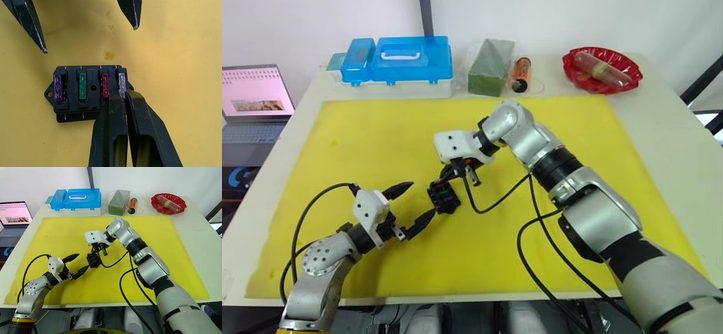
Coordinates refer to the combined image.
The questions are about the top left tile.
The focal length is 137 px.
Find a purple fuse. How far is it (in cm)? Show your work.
Position in the image: (58, 88)
Opposite edges: (57, 74), (58, 101)
Apparent size = √((58 − 57)² + (101 − 74)²) = 27 px
Real size ≈ 2.3 cm
Distance = focal length × real size ÷ apparent size = 137 × 2.3 ÷ 27 = 11.7 cm
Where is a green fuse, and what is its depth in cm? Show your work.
Position in the image: (82, 86)
Opposite edges: (82, 73), (82, 99)
Apparent size = 99 − 73 = 26 px
Real size ≈ 2.3 cm
Distance = focal length × real size ÷ apparent size = 137 × 2.3 ÷ 26 = 12.1 cm
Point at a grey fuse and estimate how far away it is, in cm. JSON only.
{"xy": [121, 84], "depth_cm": 11.3}
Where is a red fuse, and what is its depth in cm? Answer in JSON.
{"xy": [104, 86], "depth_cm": 11.8}
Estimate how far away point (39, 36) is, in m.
0.097
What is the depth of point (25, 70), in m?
0.132
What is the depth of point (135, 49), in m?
0.161
